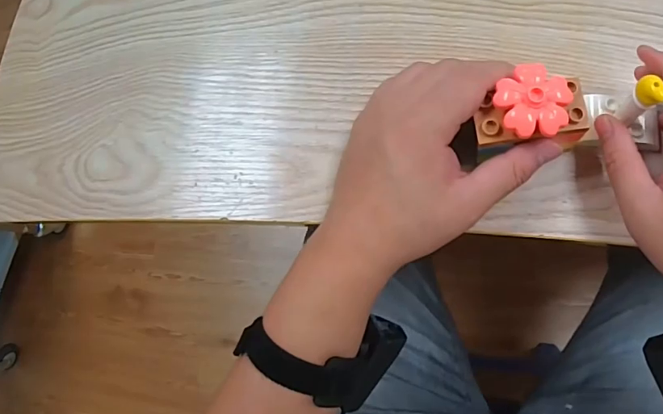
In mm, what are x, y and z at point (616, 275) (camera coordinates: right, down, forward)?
(326, 74, 503)

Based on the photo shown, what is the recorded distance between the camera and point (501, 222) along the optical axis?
0.300m

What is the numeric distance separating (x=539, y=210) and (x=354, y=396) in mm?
181

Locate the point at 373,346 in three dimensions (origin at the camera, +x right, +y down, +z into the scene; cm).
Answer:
(2.7, 9.3, 32.5)

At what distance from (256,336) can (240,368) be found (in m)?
0.022

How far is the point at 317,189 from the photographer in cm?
33.7

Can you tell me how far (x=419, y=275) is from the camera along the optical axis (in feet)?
1.739

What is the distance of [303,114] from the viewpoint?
1.134ft

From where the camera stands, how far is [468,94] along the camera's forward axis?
0.812 ft

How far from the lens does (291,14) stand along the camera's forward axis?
0.360m

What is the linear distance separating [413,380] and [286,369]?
218 mm

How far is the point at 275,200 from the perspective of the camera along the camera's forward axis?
34.3 centimetres

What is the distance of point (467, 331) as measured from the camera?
105.3 cm

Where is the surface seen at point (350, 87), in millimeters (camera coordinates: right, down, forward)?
(10, -83, 341)

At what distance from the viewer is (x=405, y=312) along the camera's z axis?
1.643ft

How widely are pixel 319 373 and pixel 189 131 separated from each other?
0.204m
